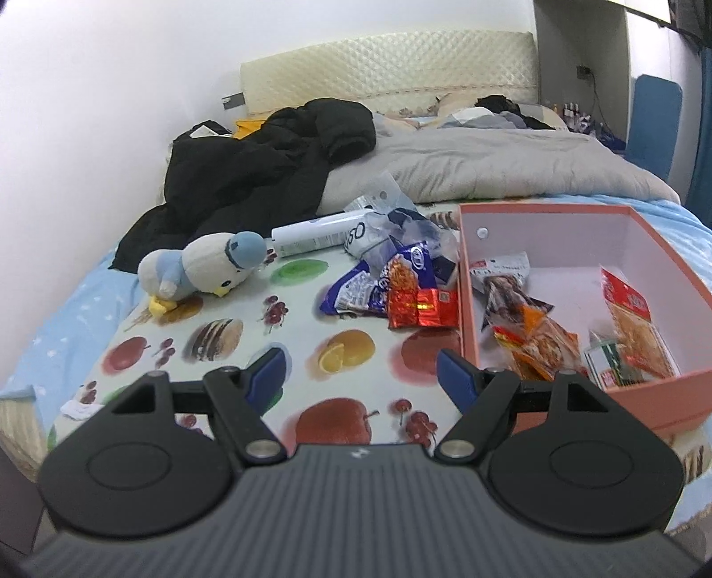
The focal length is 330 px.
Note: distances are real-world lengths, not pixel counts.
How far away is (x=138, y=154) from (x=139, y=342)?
1469 millimetres

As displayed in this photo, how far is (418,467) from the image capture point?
0.051 m

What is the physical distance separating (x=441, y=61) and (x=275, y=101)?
3.298 feet

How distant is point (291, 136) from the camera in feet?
2.722

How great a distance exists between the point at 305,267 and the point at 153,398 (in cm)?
52.8

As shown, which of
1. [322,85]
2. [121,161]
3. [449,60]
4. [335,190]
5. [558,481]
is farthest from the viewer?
[322,85]

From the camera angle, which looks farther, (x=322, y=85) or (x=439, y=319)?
(x=322, y=85)

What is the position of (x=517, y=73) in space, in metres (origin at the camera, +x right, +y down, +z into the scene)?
(0.911, -1.181, 1.505)

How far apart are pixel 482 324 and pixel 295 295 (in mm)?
295

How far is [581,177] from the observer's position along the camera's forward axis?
654 mm

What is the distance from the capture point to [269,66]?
1655 millimetres

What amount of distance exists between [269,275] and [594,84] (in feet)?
6.944

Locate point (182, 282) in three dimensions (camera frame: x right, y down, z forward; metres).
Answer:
(-0.309, 0.011, 0.514)

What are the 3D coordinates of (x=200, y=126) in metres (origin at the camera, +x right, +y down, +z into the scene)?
(-1.073, -0.992, 1.859)

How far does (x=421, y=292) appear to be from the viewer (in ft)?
1.487

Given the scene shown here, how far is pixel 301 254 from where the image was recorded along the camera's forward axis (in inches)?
25.11

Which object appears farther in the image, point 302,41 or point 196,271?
point 302,41

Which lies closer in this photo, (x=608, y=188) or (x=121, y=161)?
(x=608, y=188)

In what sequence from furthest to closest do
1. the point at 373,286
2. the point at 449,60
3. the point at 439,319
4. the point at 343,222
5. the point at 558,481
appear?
the point at 449,60
the point at 343,222
the point at 373,286
the point at 439,319
the point at 558,481

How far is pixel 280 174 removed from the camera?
74.5cm

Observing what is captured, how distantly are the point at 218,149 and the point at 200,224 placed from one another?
187mm

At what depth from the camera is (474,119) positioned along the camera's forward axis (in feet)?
3.700

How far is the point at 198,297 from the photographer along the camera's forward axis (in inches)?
22.52
